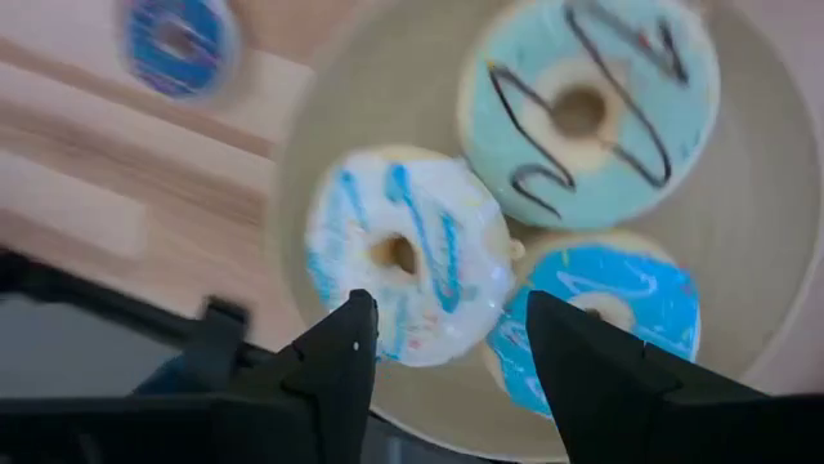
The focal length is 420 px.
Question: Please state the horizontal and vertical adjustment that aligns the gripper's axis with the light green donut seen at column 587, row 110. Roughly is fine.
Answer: Right 5 centimeters, up 5 centimeters.

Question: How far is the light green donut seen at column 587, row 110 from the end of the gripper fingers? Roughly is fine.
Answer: 8 centimeters.

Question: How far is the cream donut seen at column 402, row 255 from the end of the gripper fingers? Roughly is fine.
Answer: 5 centimeters.

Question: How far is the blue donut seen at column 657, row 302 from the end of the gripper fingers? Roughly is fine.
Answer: 8 centimeters.

